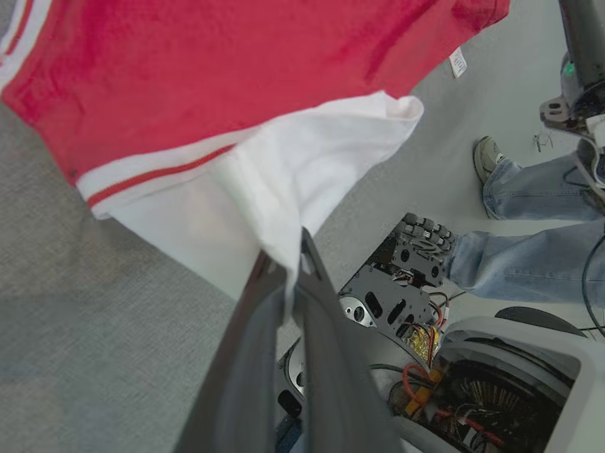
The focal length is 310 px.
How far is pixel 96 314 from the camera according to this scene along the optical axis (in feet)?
0.51

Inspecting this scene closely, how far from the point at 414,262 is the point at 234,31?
0.52m

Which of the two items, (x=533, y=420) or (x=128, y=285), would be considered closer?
(x=128, y=285)

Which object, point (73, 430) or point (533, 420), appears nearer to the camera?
point (73, 430)

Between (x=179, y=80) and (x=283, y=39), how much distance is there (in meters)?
0.07

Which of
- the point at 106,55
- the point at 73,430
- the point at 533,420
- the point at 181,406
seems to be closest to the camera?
the point at 106,55

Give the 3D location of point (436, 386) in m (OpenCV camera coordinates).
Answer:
(0.151, 0.182, 0.362)

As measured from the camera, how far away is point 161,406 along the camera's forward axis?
188 millimetres

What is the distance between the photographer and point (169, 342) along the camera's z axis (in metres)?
0.18

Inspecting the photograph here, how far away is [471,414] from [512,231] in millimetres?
831

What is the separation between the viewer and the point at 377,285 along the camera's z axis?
1.889ft

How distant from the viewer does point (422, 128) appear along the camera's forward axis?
30.5 centimetres

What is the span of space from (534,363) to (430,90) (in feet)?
0.89

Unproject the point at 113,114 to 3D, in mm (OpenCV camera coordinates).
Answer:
(-93, -55, 142)

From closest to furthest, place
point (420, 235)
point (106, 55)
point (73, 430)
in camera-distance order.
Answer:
1. point (106, 55)
2. point (73, 430)
3. point (420, 235)

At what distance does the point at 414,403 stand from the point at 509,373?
11.2 cm

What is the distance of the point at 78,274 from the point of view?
0.489 ft

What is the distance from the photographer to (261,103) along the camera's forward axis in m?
0.18

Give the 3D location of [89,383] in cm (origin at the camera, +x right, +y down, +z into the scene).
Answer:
(-11.6, 8.7, 15.9)

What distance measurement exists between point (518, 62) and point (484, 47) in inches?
4.19

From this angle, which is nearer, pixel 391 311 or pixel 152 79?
pixel 152 79

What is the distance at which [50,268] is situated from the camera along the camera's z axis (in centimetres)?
14.1

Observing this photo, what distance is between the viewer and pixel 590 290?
619mm
